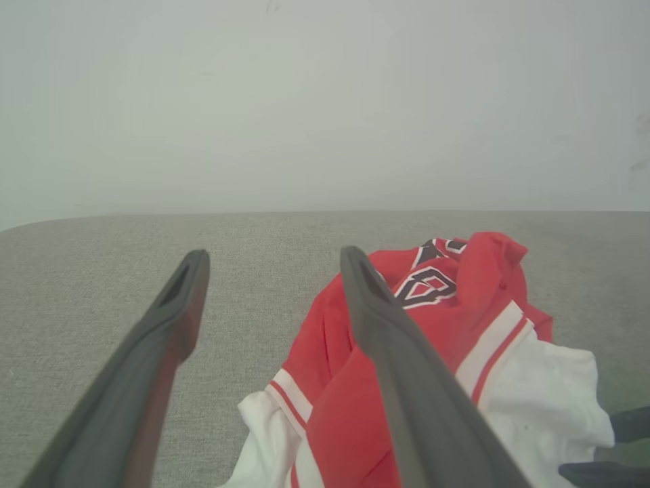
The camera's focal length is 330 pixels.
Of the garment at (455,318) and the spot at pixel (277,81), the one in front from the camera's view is the garment at (455,318).
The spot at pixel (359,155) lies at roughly 617 mm from the camera.
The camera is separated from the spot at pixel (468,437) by 57 mm.
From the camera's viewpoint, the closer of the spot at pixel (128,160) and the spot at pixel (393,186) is the spot at pixel (128,160).
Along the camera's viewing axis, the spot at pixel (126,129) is 530 mm out.
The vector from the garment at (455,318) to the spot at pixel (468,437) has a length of 129 mm.
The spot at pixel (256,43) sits 495 mm from the camera.
